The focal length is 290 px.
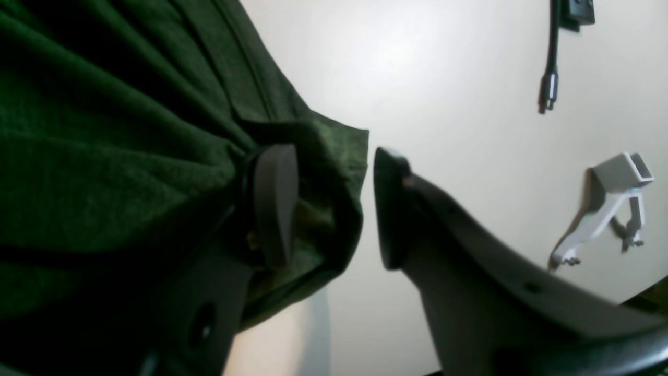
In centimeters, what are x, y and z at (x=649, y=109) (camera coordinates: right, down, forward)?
(37.0, -9.2, 32.9)

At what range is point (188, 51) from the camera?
0.373 feet

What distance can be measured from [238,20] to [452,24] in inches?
6.07

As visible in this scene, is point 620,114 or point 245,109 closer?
point 245,109

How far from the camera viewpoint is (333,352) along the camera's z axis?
167 millimetres

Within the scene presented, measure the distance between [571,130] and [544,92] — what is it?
0.176 ft

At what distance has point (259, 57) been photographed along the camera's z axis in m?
0.12

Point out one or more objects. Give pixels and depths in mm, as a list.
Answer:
- t-shirt (105,157): 101 mm
- white bracket (605,209): 253 mm

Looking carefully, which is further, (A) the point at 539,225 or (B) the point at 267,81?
(A) the point at 539,225

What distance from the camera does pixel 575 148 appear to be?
27.7 centimetres

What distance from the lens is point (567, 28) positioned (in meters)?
0.26

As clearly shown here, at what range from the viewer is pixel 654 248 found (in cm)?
35.7

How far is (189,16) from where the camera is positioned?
11.3cm

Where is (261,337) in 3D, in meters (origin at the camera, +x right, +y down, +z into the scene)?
(-0.038, 0.077, 0.148)

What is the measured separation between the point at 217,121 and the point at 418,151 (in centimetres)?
12.7

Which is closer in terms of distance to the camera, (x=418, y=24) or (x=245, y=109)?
(x=245, y=109)

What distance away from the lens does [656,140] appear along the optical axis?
341 mm

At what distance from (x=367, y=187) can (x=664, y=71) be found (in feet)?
1.44
